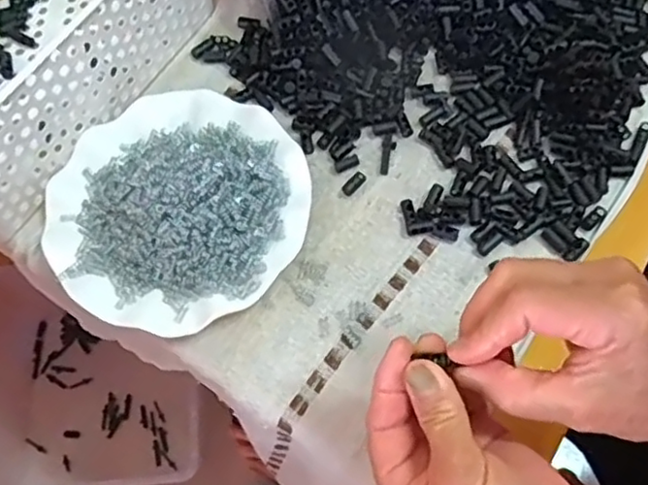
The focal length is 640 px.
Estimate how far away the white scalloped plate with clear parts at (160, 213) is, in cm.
44.8
